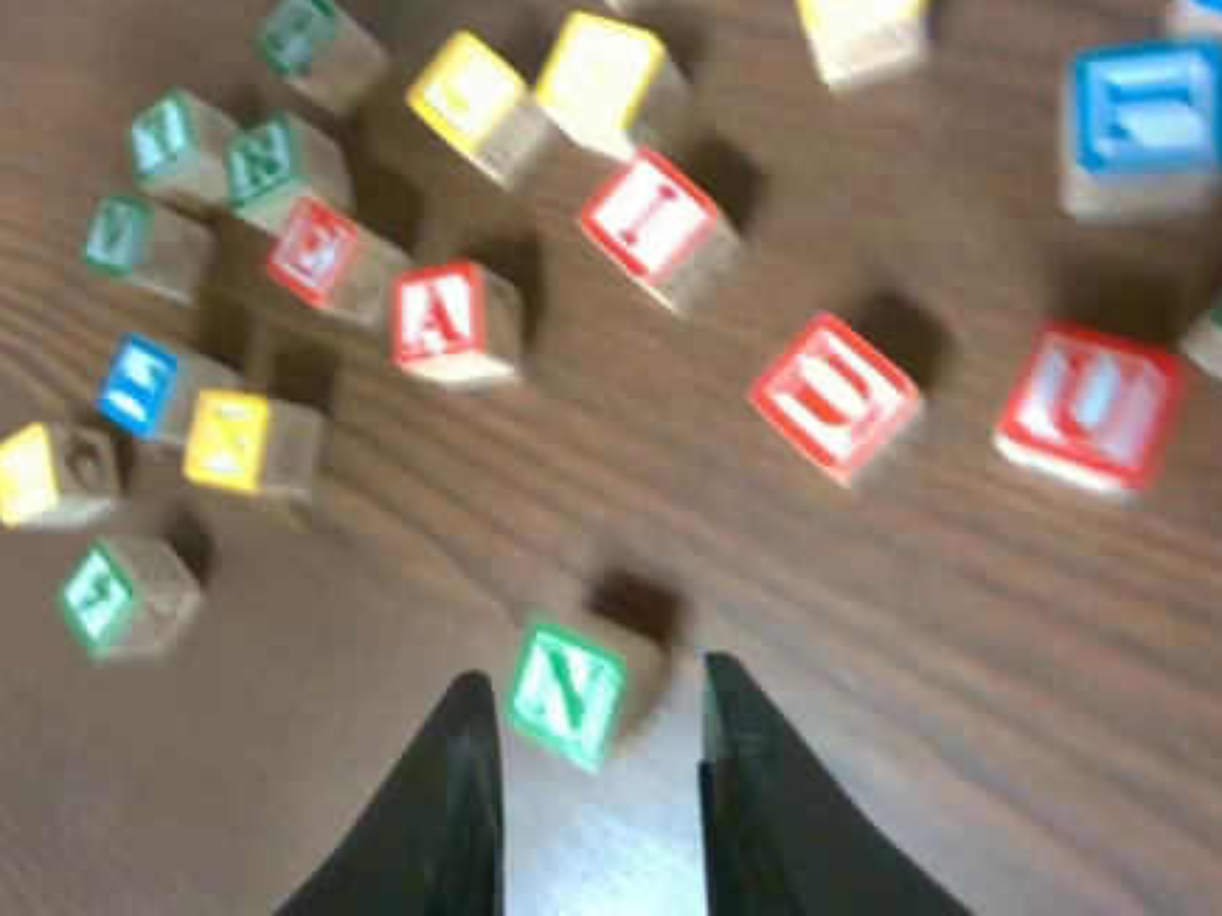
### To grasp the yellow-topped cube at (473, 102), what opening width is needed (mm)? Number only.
29

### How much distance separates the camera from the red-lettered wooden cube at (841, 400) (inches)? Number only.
8.9

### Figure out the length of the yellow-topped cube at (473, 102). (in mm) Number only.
44

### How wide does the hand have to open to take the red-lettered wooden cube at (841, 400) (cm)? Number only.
3.5

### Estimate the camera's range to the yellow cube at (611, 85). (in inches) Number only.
10.4

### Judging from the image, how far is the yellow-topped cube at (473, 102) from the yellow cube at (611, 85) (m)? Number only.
0.046

